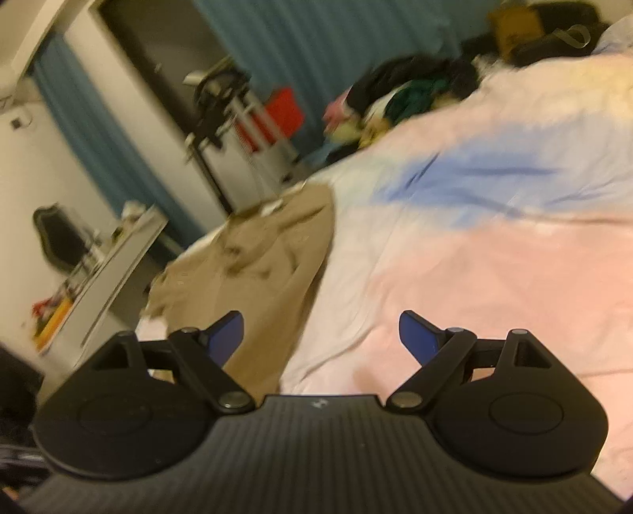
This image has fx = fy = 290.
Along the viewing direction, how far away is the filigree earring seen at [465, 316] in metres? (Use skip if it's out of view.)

skip

